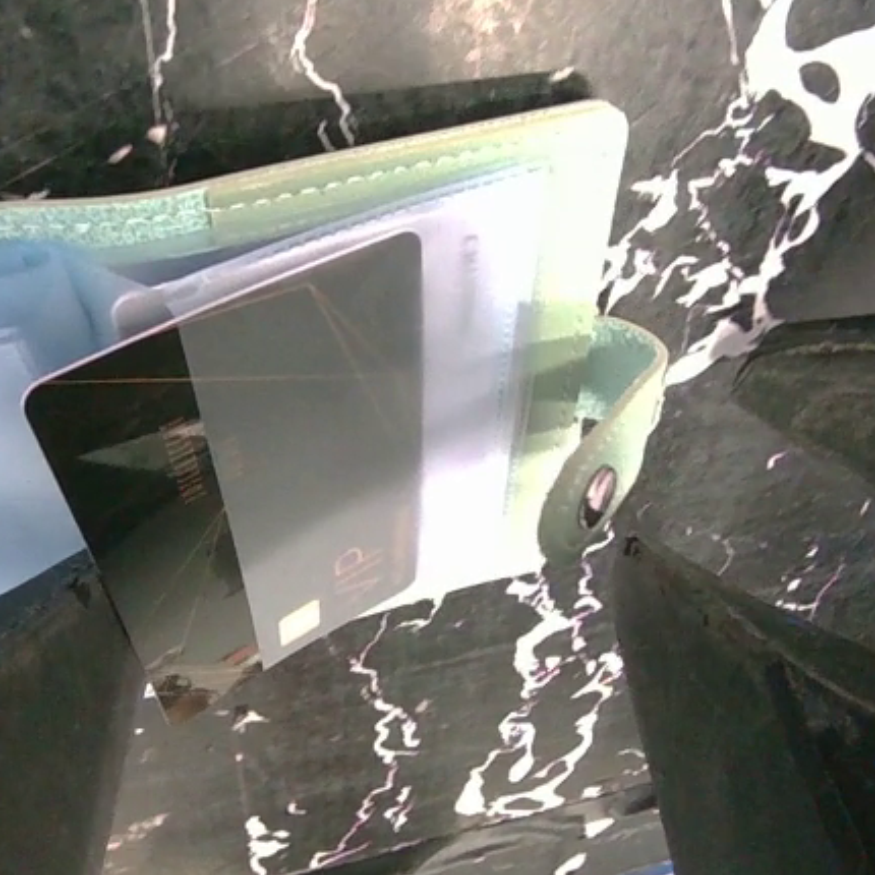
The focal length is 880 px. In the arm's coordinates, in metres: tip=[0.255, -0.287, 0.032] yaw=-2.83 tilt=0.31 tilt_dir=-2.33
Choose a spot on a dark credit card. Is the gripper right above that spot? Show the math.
Dark credit card: pixel (230, 434)
Going straight down, the gripper lands at: (379, 538)
Gap right in the image ~ -0.022 m
Gap up in the image ~ 0.036 m
Image right, in the arm's axes = (cos(yaw), sin(yaw)) = (cos(-2.83), sin(-2.83)) = (-0.952, -0.307)
Image up, in the arm's axes = (-sin(yaw), cos(yaw)) = (0.307, -0.952)
Move = gap right * image right + gap up * image up = -0.022 * (-0.952, -0.307) + 0.036 * (0.307, -0.952) = (0.032, -0.028) m
New position = tip + move = (0.255, -0.287) + (0.032, -0.028) = (0.287, -0.315) m
Length of the move = sqrt(0.032**2 + (-0.028)**2) = 0.043 m
Lined up (within 0.02 m)? 0.043 >= 0.02, so no
